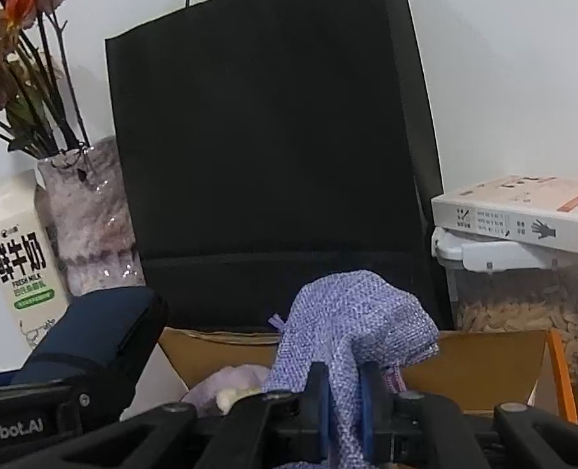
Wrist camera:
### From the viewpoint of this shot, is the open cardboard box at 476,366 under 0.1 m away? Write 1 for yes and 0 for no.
0

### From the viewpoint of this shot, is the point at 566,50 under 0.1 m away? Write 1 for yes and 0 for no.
0

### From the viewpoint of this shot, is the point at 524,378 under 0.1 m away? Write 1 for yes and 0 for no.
0

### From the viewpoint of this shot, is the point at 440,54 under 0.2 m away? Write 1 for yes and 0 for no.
0

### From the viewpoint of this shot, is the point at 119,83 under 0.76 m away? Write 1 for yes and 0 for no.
1

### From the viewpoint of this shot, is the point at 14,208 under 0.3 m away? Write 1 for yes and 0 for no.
0

